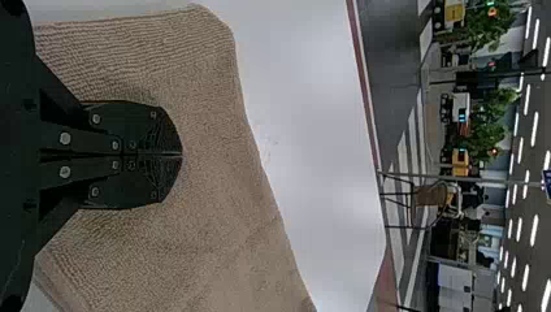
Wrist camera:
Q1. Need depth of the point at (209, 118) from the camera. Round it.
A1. 0.2 meters

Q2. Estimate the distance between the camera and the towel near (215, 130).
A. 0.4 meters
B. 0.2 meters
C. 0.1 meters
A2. B.

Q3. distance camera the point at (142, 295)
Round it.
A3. 0.2 meters

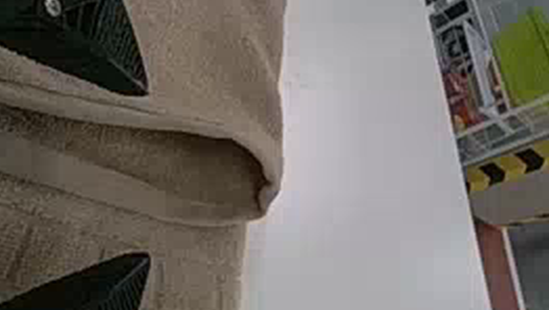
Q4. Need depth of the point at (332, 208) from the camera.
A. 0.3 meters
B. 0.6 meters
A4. A.

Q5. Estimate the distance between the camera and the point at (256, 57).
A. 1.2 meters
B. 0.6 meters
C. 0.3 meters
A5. C.

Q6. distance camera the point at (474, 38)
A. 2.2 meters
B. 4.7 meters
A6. A.

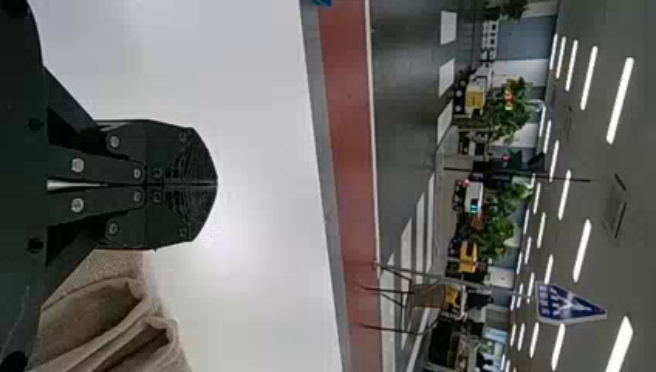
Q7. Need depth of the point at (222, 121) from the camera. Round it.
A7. 0.4 meters

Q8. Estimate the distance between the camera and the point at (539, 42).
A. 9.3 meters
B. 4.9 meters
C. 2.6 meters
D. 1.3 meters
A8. A.

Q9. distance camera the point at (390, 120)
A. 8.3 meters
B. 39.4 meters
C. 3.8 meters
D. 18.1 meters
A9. C.

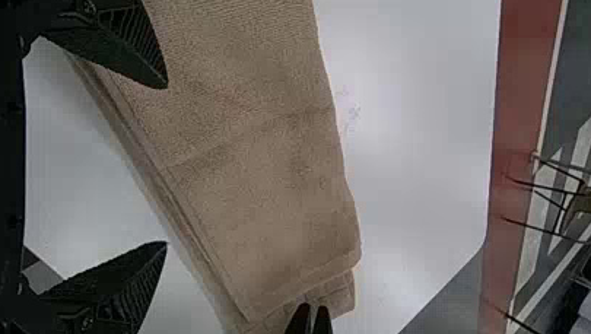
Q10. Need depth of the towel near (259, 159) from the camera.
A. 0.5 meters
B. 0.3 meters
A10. B.

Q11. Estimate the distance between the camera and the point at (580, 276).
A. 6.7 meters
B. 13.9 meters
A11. A.

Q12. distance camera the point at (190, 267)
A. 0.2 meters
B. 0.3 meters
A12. B.

